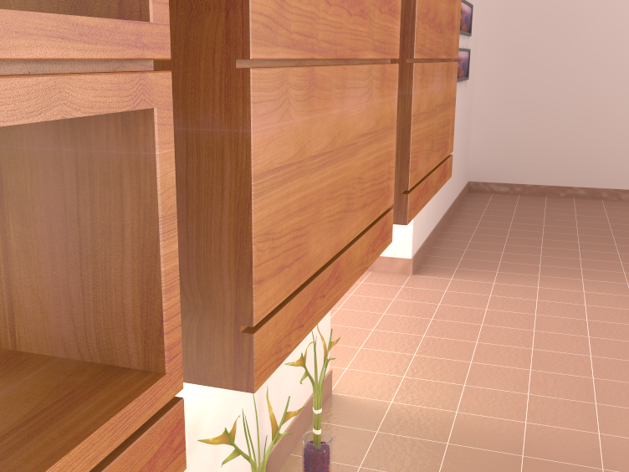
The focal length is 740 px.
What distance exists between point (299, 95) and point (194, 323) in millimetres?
358

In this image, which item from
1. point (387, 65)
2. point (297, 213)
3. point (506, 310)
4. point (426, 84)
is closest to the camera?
point (297, 213)

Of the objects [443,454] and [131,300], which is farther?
[443,454]

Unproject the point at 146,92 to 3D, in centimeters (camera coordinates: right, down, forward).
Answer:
(-15, -13, 66)

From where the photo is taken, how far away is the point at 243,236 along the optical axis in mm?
945

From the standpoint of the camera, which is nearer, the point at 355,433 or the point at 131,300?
the point at 131,300

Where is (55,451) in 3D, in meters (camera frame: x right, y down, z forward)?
(-0.21, 0.17, 0.59)

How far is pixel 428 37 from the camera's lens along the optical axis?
209 centimetres

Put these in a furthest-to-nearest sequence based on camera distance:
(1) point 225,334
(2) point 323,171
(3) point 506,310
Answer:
(3) point 506,310 → (2) point 323,171 → (1) point 225,334

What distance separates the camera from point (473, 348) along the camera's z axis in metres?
3.28

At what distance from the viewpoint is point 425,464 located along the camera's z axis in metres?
2.33

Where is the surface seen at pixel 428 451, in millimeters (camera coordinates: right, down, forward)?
(370, 700, 2410)

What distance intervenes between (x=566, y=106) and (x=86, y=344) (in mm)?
6607

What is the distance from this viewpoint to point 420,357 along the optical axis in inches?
125

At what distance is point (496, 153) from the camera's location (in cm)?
702

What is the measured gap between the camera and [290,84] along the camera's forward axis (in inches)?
40.6

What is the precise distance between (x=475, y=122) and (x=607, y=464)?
5026mm

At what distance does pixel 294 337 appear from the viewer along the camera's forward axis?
1137 mm

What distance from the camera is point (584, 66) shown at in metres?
6.64

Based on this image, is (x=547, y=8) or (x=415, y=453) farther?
(x=547, y=8)

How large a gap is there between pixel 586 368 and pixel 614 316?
2.42ft

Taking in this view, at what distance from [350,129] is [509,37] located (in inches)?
232

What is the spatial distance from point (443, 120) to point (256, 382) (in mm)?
1707
